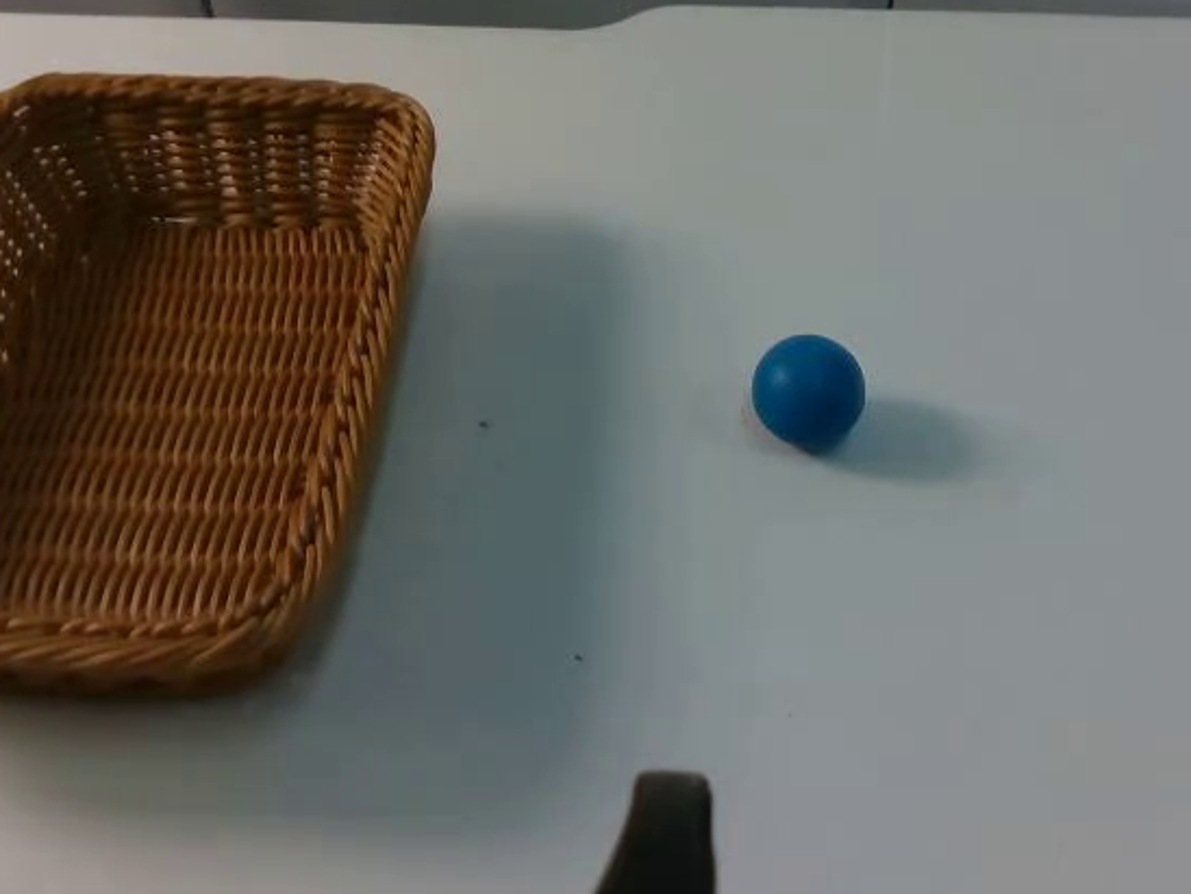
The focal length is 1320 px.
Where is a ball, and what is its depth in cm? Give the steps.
Location: (809, 388)
Opposite edges: (757, 364), (862, 417)
Span in pixels = sqrt((862 - 757)^2 + (417 - 364)^2) = 118 px
Physical span ≈ 4.5 cm
Distance from the camera = focal length * physical span / span in pixels = 1320 * 4.5 / 118 = 50.3 cm
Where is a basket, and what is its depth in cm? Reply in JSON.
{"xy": [368, 414], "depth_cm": 48.4}
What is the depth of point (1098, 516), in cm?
50.4
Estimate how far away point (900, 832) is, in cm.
42.0
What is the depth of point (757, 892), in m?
0.407
